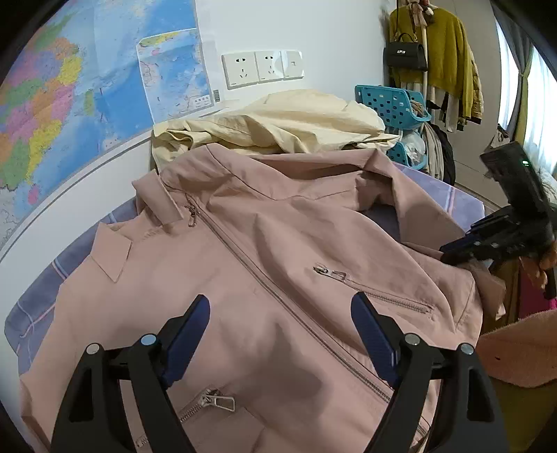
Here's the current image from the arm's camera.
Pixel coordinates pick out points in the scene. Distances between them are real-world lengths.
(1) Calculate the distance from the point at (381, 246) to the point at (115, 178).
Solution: ~43.3 cm
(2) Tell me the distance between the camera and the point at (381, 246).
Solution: ~20.1 cm
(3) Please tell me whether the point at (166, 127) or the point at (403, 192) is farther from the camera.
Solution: the point at (166, 127)
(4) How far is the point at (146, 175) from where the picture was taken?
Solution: ~27.6 cm
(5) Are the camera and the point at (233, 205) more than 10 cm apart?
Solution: yes
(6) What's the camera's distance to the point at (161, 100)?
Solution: ~28.9 cm
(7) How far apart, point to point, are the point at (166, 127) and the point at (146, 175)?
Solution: ~9.6 cm
